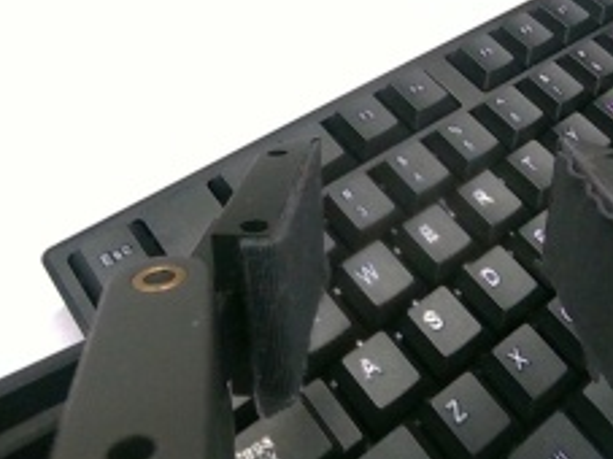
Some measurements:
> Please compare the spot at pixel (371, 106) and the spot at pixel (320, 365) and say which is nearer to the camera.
the spot at pixel (320, 365)
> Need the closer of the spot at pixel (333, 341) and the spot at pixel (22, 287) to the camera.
the spot at pixel (333, 341)
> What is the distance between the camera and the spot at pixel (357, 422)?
roughly 5.0 in
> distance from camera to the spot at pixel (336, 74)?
roughly 8.1 in
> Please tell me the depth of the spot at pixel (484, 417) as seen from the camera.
roughly 4.8 in
